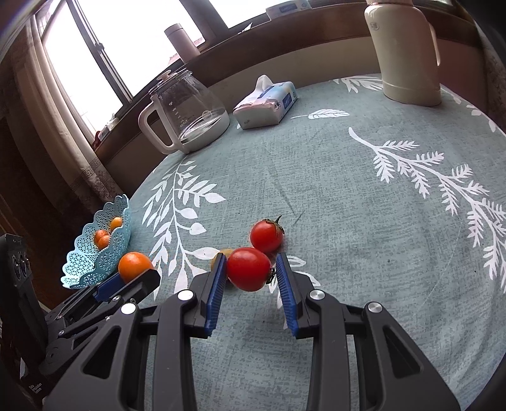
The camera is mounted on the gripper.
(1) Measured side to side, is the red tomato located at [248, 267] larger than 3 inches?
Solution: no
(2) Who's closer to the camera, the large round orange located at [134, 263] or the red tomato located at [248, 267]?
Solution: red tomato
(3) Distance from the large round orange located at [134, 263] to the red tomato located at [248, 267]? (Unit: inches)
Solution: 4.4
